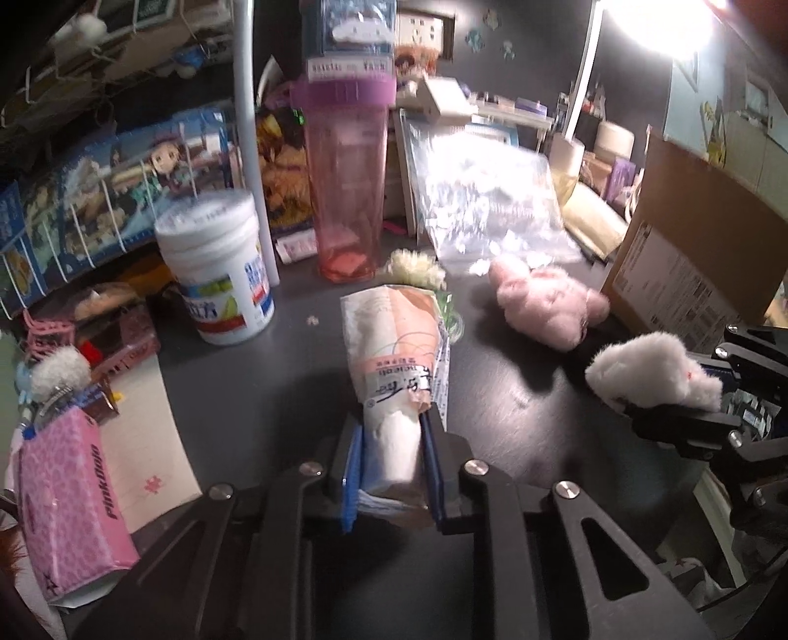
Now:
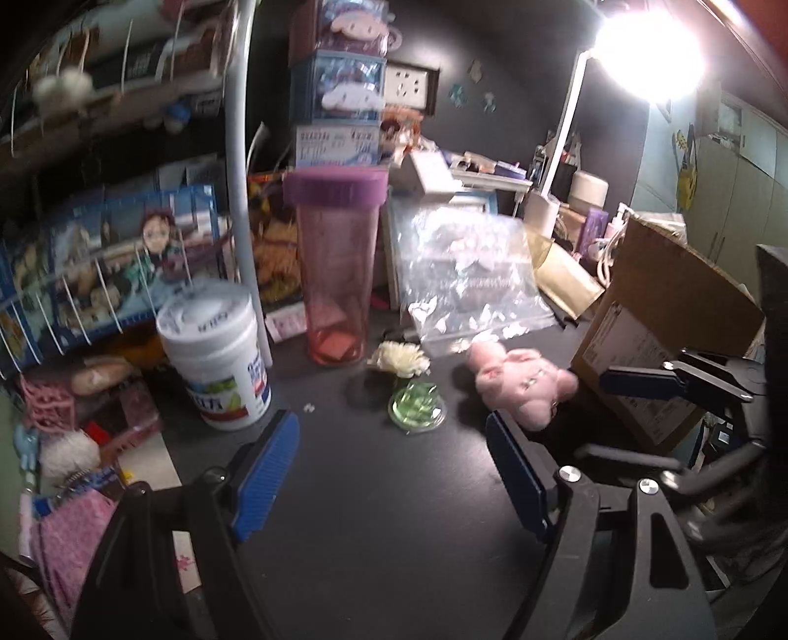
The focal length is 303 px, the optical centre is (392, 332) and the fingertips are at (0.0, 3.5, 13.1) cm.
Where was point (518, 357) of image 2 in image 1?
[543, 274]
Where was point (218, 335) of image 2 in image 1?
[214, 225]
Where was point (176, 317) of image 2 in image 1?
[175, 219]
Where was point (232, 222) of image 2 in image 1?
[239, 134]
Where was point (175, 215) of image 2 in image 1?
[184, 138]
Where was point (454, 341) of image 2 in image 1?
[474, 262]
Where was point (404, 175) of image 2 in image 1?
[419, 100]
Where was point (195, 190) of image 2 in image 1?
[205, 117]
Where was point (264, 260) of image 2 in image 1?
[276, 186]
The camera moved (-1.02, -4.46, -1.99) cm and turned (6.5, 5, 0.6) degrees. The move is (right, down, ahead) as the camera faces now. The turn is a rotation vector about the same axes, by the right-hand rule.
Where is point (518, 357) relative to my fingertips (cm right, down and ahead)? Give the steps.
In image 1: (543, 274)
Lens distortion: too large to triangulate
Estimated depth ≈ 25.0 cm
Right of the camera ≈ 11.1 cm
Down from the camera ≈ 2.2 cm
From the fingertips = (right, down, depth) − fingertips = (11.1, 2.2, 25.0) − (0.0, 3.5, 13.1) = (11.1, -1.3, 11.9) cm
Is that point where the fingertips would close? no
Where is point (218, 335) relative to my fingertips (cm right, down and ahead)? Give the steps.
In image 1: (214, 225)
Lens distortion: too large to triangulate
Estimated depth ≈ 15.6 cm
Right of the camera ≈ -10.2 cm
Down from the camera ≈ 0.2 cm
From the fingertips = (right, down, depth) − fingertips = (-10.2, 0.2, 15.6) − (0.0, 3.5, 13.1) = (-10.2, -3.3, 2.5) cm
Is that point where the fingertips would close? no
